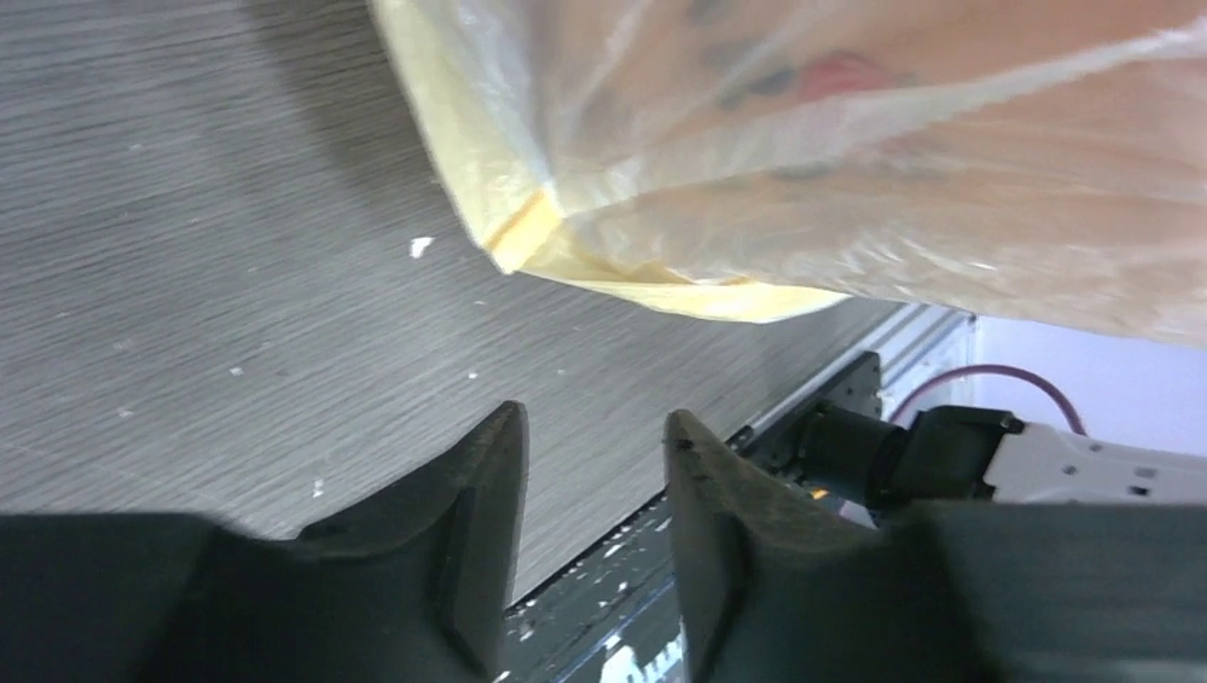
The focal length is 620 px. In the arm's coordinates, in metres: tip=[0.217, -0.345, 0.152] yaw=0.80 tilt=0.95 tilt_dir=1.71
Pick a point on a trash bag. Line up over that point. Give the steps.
Trash bag: at (726, 160)
Where the gripper would land: (380, 344)
Gap right in the image ≈ 0.018 m
Gap up in the image ≈ 0.061 m
Image right, in the arm's axes = (cos(yaw), sin(yaw)) = (cos(0.80), sin(0.80)) = (0.697, 0.717)
Image up, in the arm's axes = (-sin(yaw), cos(yaw)) = (-0.717, 0.697)
Move = gap right × image right + gap up × image up = 0.018 × (0.697, 0.717) + 0.061 × (-0.717, 0.697) = (-0.031, 0.055) m
Goal = tip + move = (0.217, -0.345) + (-0.031, 0.055) = (0.186, -0.290) m
Length of the move = √((-0.031)² + 0.055²) = 0.063 m
Lined up already (within 0.02 m)? 0.063 ≥ 0.02, so no
